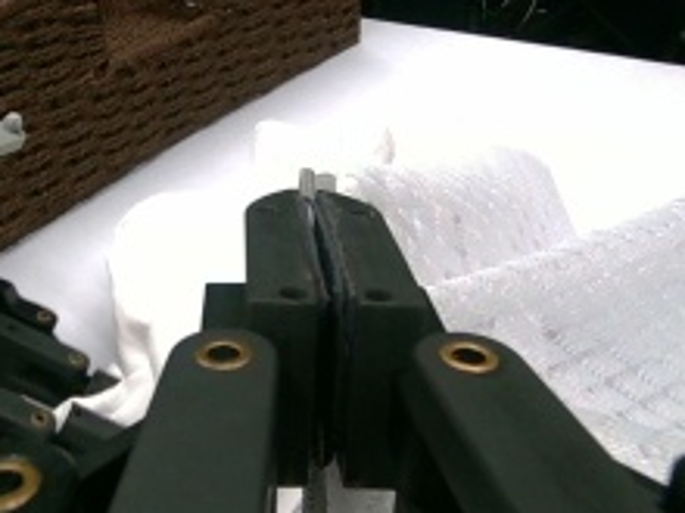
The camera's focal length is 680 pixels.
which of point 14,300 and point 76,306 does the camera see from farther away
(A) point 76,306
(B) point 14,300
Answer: (A)
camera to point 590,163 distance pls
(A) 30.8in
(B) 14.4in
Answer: (B)
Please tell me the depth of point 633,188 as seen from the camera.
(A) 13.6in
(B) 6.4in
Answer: (A)
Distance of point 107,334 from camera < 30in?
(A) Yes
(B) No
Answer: (A)
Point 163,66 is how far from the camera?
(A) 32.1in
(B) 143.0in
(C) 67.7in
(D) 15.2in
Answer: (D)
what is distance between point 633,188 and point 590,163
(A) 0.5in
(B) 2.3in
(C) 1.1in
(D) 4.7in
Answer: (C)
